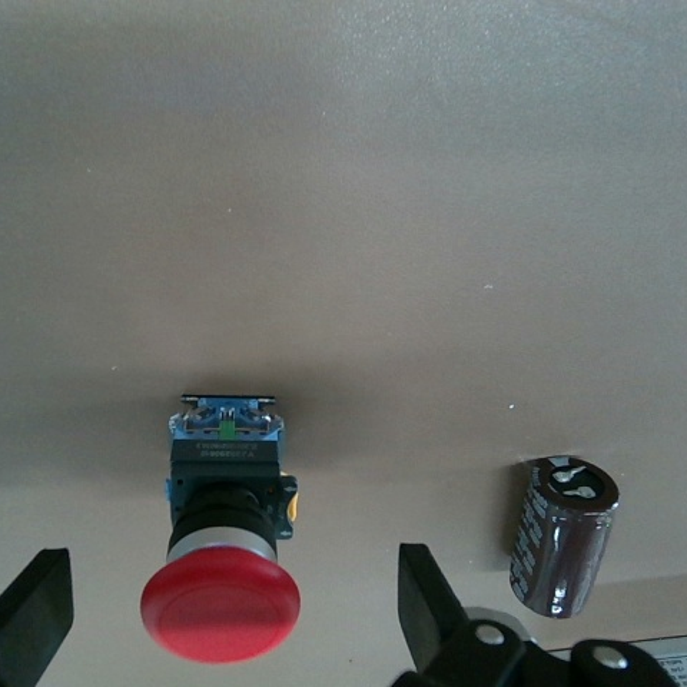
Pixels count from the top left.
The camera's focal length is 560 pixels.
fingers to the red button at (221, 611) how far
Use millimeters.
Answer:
The gap between the jaw tips and the red button at (221, 611) is about 33 mm.
